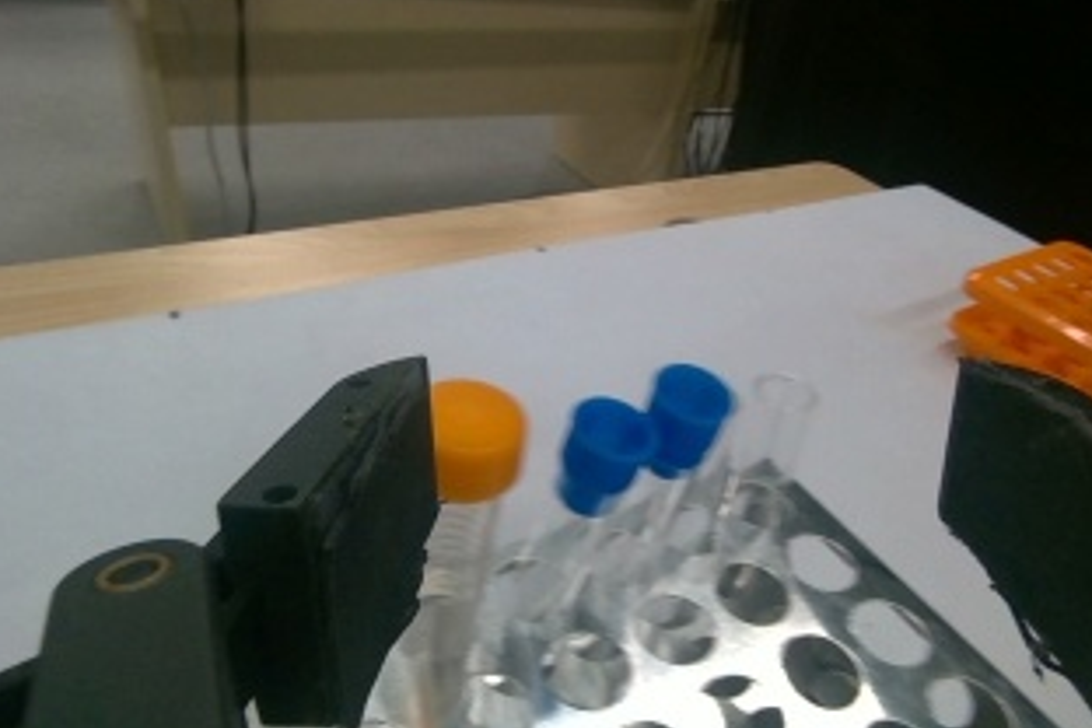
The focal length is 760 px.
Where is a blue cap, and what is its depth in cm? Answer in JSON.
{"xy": [610, 446], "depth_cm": 13.7}
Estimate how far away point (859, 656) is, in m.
0.17
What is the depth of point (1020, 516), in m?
0.09
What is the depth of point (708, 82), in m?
1.85
